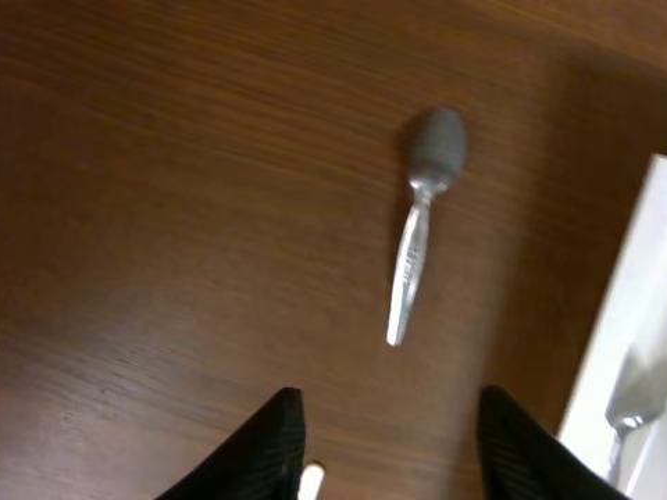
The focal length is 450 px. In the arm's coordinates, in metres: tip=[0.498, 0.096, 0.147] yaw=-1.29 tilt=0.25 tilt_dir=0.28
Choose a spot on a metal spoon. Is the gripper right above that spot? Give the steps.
Metal spoon: pixel (441, 140)
Where the gripper would land: (392, 254)
Offset right in the picture: about 0.024 m
Offset up in the picture: about 0.060 m
Picture right, in the arm's axes = (cos(yaw), sin(yaw)) = (cos(-1.29), sin(-1.29)) = (0.277, -0.961)
Picture up, in the arm's axes = (-sin(yaw), cos(yaw)) = (0.961, 0.277)
Move = offset right * picture right + offset up * picture up = 0.024 * (0.277, -0.961) + 0.060 * (0.961, 0.277) = (0.064, -0.006) m
Goal = tip + move = (0.498, 0.096) + (0.064, -0.006) = (0.562, 0.090) m
Distance to move = sqrt(0.064^2 + (-0.006)^2) = 0.064 m
Lined up (within 0.02 m)? 0.064 >= 0.02, so no
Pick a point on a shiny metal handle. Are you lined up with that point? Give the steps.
Shiny metal handle: pixel (413, 243)
Where the gripper would land: (392, 254)
Offset right in the picture: about 0.010 m
Offset up in the picture: about 0.007 m
Picture right, in the arm's axes = (cos(yaw), sin(yaw)) = (cos(-1.29), sin(-1.29)) = (0.277, -0.961)
Picture up, in the arm's axes = (-sin(yaw), cos(yaw)) = (0.961, 0.277)
Move = offset right * picture right + offset up * picture up = 0.010 * (0.277, -0.961) + 0.007 * (0.961, 0.277) = (0.009, -0.008) m
Goal = tip + move = (0.498, 0.096) + (0.009, -0.008) = (0.507, 0.088) m
Distance to move = sqrt(0.009^2 + (-0.008)^2) = 0.012 m
Lined up (within 0.02 m)? 0.012 < 0.02, so yes
